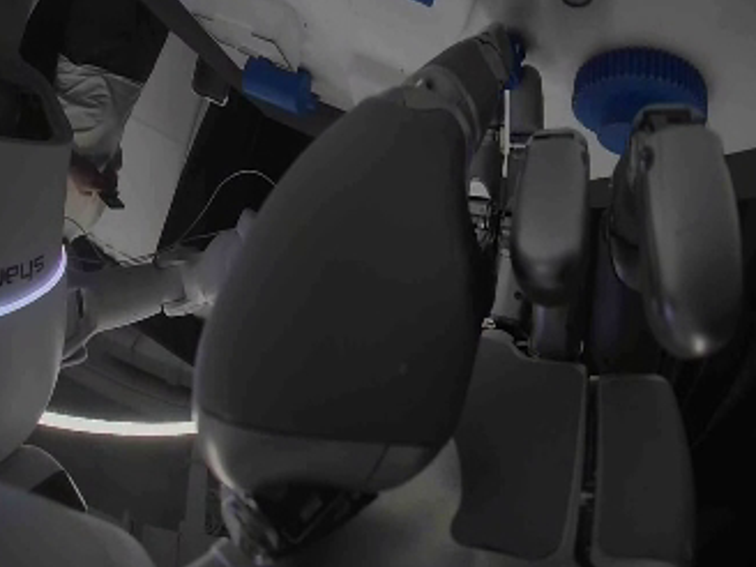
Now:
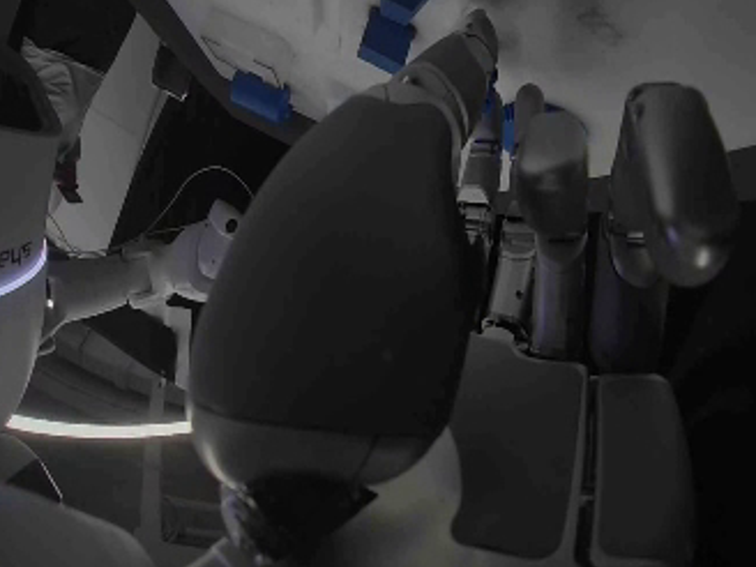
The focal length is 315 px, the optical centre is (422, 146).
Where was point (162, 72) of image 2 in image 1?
[202, 79]
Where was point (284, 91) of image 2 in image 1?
[301, 75]
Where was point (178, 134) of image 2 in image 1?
[221, 140]
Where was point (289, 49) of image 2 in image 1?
[295, 16]
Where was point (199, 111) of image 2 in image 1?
[241, 116]
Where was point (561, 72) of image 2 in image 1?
out of view
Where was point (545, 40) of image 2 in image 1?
out of view
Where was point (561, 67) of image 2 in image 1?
out of view
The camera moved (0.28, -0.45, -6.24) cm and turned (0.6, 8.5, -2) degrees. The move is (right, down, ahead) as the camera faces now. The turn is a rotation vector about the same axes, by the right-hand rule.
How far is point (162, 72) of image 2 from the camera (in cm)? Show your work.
Match in image 1: (202, 79)
Lens distortion: too large to triangulate
Depth ≈ 128.9 cm
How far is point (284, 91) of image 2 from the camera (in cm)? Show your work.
Match in image 1: (301, 75)
Lens distortion: too large to triangulate
Depth ≈ 29.9 cm
